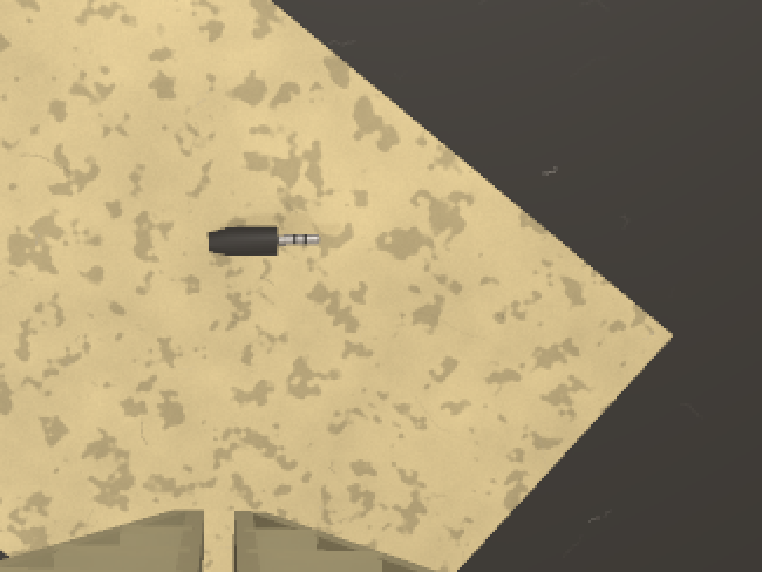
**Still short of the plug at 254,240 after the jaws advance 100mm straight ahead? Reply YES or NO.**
YES.

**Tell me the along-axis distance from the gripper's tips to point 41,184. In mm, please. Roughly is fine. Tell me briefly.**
Point 41,184 is 242mm ahead.

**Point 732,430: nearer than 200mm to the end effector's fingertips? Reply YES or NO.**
NO.

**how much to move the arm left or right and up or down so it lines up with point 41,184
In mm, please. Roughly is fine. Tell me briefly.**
Slide 61mm left and 16mm up.

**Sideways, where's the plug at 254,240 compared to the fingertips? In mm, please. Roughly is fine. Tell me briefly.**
Something like 9mm right.

